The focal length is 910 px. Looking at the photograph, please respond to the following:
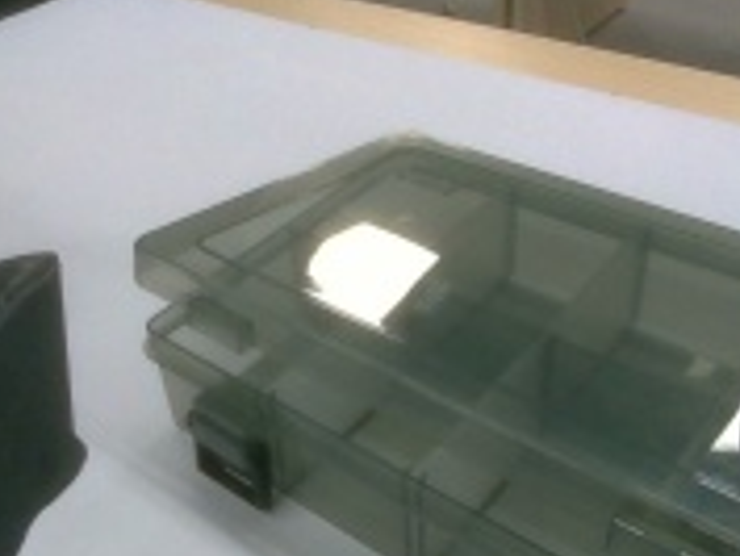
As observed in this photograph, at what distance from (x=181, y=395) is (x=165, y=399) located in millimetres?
36

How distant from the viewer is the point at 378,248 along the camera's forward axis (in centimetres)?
30.2

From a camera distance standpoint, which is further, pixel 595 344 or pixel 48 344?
pixel 595 344

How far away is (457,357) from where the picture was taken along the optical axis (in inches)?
10.84

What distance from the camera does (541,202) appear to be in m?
0.31

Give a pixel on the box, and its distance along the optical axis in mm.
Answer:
(487, 349), 270 mm

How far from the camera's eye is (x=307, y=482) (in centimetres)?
24.6

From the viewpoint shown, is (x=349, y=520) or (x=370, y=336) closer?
(x=349, y=520)

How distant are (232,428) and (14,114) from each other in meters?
0.31

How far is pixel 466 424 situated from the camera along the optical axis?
209mm

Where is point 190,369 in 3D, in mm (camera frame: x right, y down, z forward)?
(-50, 25, 253)

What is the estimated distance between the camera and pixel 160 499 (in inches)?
10.43

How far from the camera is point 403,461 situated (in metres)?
0.22

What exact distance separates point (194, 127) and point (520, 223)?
0.658 ft

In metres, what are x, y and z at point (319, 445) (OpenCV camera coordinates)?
(-0.013, 0.041, 0.228)

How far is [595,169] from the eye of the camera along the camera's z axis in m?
0.40

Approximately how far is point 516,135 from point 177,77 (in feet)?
0.64

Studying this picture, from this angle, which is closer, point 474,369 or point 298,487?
point 298,487
